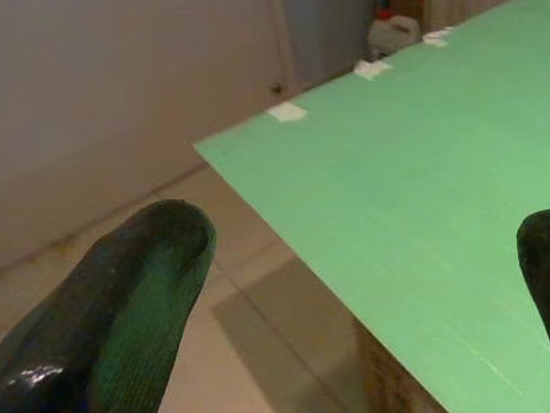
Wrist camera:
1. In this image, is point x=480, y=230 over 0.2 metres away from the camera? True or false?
true
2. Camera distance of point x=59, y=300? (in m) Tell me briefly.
Approximately 0.068 metres.
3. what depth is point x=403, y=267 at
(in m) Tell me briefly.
About 0.372 metres from the camera.
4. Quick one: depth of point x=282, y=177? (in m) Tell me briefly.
Point x=282, y=177 sits about 0.487 metres away.
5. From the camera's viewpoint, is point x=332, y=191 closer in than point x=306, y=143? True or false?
true
